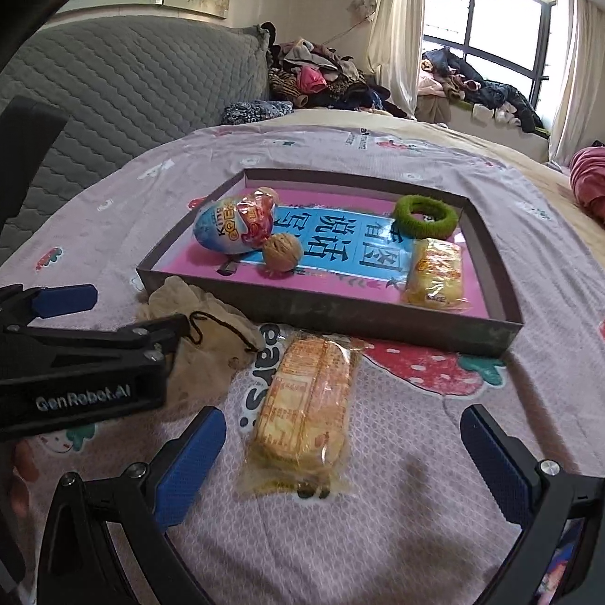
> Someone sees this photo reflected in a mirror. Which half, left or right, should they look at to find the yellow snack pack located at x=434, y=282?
Left.
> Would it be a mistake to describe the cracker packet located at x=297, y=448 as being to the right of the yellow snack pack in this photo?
Yes.
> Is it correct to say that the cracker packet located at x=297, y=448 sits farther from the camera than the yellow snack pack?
No.
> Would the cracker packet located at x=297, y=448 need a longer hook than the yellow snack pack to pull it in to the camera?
No.
